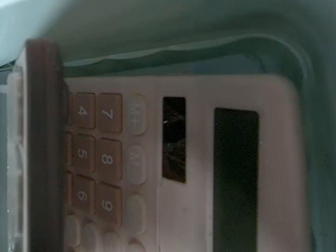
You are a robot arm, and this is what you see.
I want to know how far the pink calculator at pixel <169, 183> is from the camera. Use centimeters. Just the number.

15.0

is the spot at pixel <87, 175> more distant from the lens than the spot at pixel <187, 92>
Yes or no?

yes

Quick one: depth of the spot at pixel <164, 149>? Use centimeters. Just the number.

14.9

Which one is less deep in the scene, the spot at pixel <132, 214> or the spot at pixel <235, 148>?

spot at pixel <235, 148>

